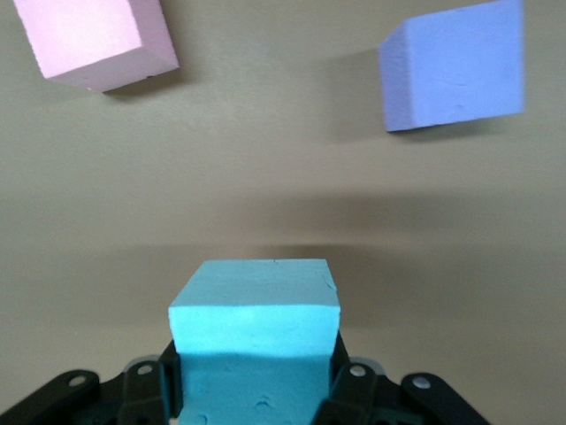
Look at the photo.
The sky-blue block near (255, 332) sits thirteen centimetres from the camera.
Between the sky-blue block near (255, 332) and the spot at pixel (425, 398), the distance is six centimetres.
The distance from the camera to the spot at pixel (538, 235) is twenty-seven centimetres.
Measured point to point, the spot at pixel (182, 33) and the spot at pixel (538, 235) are thirty-one centimetres apart.
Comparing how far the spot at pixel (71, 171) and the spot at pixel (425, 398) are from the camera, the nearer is the spot at pixel (425, 398).
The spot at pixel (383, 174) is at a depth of twenty-six centimetres.
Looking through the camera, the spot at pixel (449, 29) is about nineteen centimetres away.
